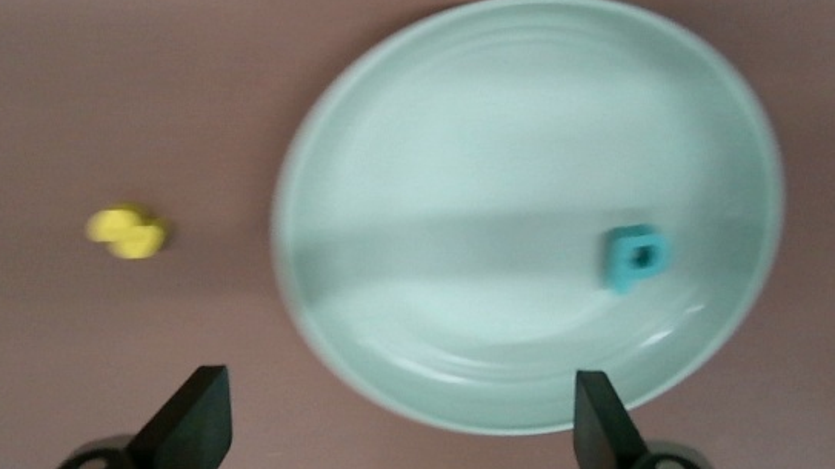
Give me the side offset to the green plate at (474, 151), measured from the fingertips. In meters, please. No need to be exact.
0.02 m right

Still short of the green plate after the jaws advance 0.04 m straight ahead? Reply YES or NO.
YES

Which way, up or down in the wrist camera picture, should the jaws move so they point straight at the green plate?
Up

